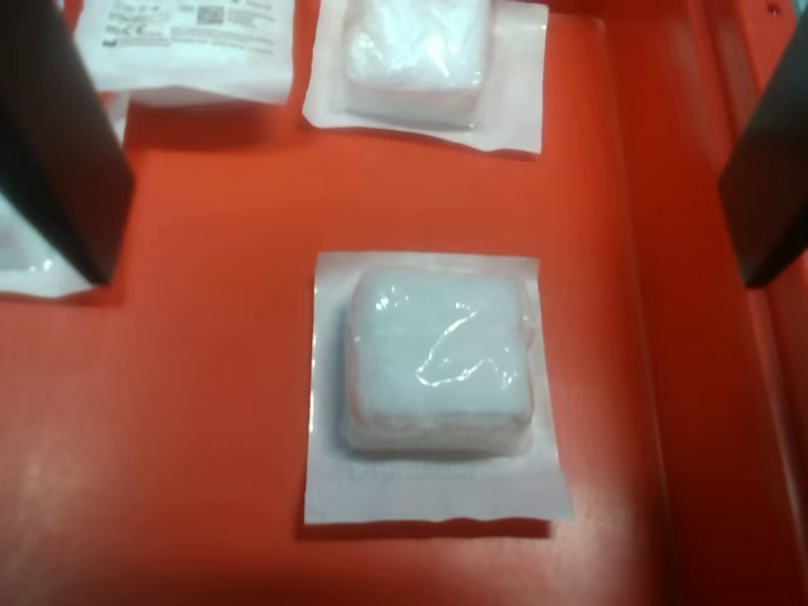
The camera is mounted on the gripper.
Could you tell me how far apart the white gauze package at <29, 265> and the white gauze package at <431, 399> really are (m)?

roughly 0.129 m

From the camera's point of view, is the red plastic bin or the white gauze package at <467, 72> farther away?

the white gauze package

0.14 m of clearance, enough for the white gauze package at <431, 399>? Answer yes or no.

yes

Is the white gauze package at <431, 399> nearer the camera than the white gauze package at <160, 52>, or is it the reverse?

the white gauze package at <431, 399>

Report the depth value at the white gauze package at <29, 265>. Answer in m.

roughly 0.234 m

